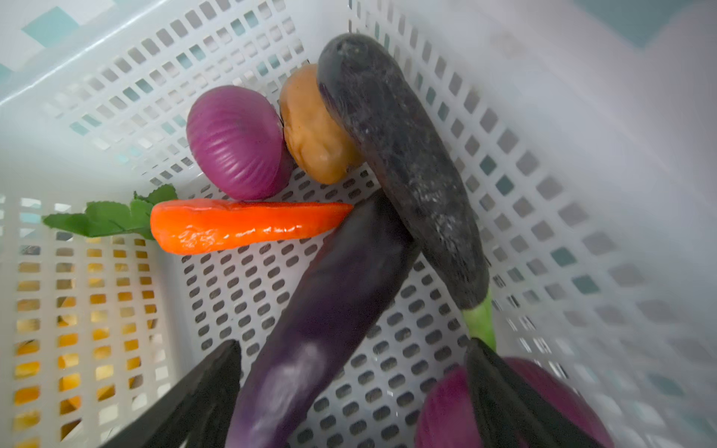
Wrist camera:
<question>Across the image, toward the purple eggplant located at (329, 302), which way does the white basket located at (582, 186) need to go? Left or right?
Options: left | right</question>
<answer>left</answer>
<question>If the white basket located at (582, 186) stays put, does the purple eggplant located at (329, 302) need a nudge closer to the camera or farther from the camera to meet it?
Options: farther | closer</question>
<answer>closer</answer>
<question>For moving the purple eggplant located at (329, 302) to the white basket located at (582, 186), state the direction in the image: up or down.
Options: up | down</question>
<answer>up</answer>
